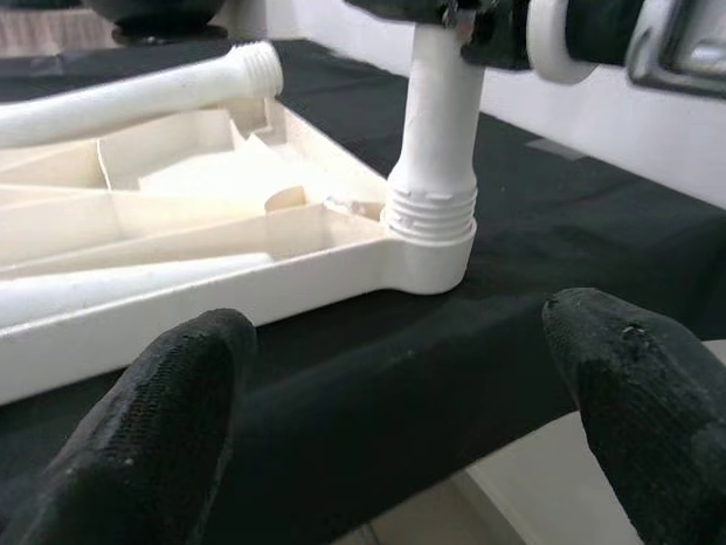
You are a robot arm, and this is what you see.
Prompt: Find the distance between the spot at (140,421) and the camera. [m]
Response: 0.063m.

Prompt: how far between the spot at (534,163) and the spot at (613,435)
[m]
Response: 0.453m.

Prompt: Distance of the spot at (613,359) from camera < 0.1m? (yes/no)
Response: Yes.

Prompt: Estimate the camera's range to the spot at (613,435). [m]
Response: 0.074m.

